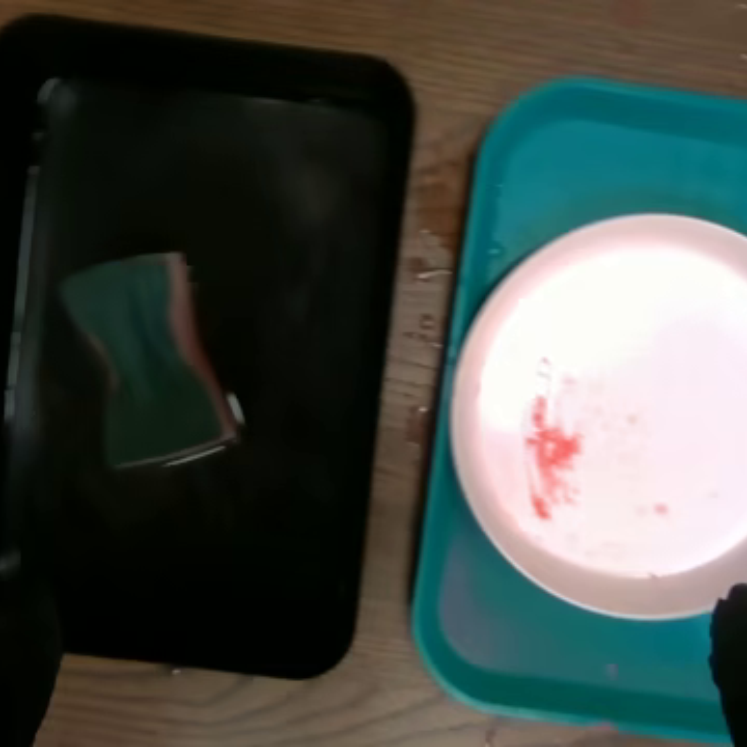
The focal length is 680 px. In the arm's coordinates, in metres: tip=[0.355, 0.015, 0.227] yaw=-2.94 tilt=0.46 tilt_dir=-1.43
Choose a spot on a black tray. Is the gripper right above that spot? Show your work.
Black tray: pixel (212, 148)
Going straight down, the gripper lands at: (370, 446)
Offset right in the image ≈ -0.078 m
Offset up in the image ≈ 0.142 m
Image right, in the arm's axes = (cos(yaw), sin(yaw)) = (cos(-2.94), sin(-2.94)) = (-0.980, -0.200)
Image up, in the arm's axes = (-sin(yaw), cos(yaw)) = (0.200, -0.980)
Move = offset right · image right + offset up · image up = -0.078 · (-0.980, -0.200) + 0.142 · (0.200, -0.980) = (0.105, -0.124) m
Goal = tip + move = (0.355, 0.015) + (0.105, -0.124) = (0.460, -0.109) m
Length of the move = √(0.105² + (-0.124)²) = 0.162 m
Lined up (within 0.02 m)? 0.162 ≥ 0.02, so no
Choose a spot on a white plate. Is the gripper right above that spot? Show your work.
White plate: pixel (656, 397)
Going straight down, the gripper lands at: (370, 446)
Offset right in the image ≈ 0.138 m
Offset up in the image ≈ 0.025 m
Image right, in the arm's axes = (cos(yaw), sin(yaw)) = (cos(-2.94), sin(-2.94)) = (-0.980, -0.200)
Image up, in the arm's axes = (-sin(yaw), cos(yaw)) = (0.200, -0.980)
Move = offset right · image right + offset up · image up = 0.138 · (-0.980, -0.200) + 0.025 · (0.200, -0.980) = (-0.130, -0.052) m
Goal = tip + move = (0.355, 0.015) + (-0.130, -0.052) = (0.225, -0.037) m
Length of the move = √((-0.130)² + (-0.052)²) = 0.140 m
Lined up (within 0.02 m)? 0.140 ≥ 0.02, so no
